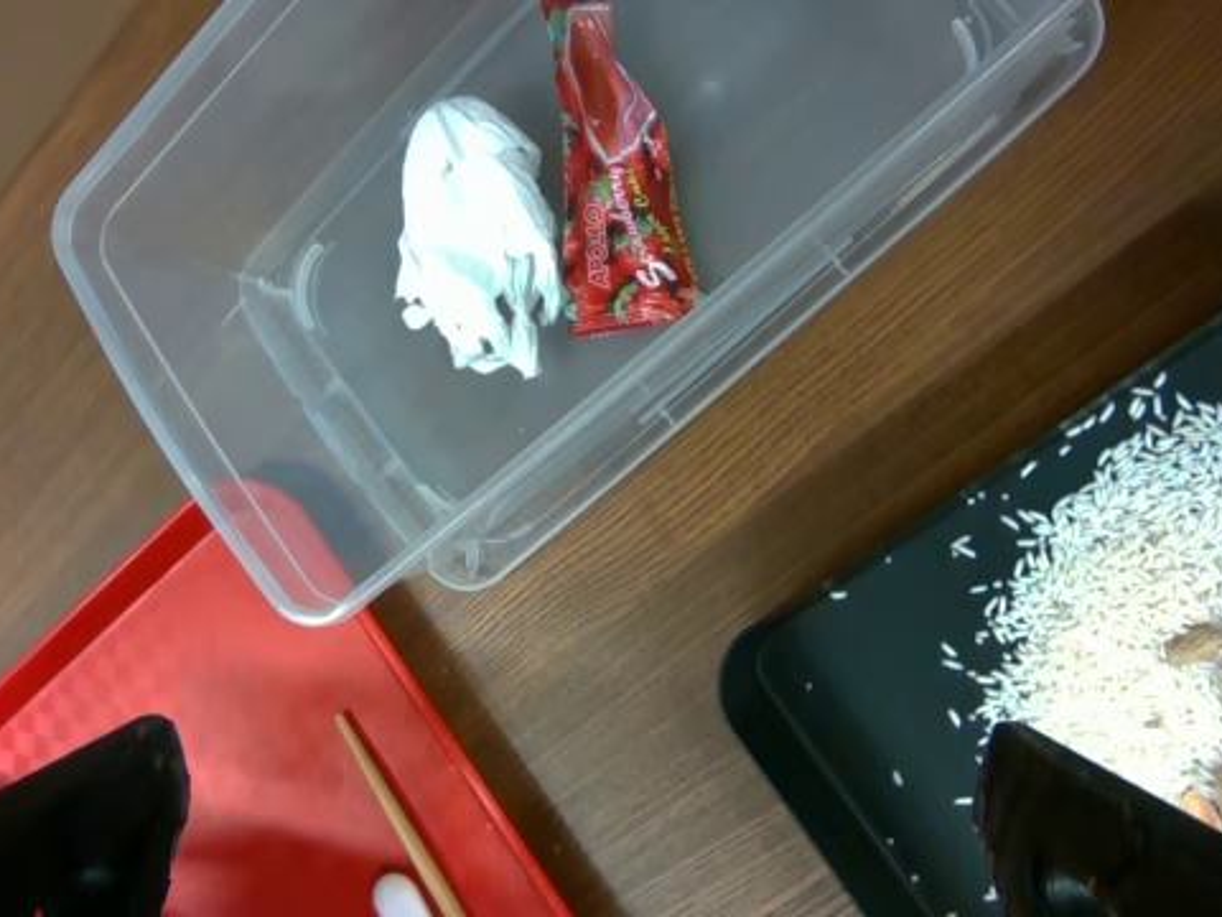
1. width of the white tissue located at (477,225) (mm)? Return JSON.
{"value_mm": 62}
2. Before I go further, how long is the white tissue located at (477,225) (mm)? Return JSON.
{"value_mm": 104}
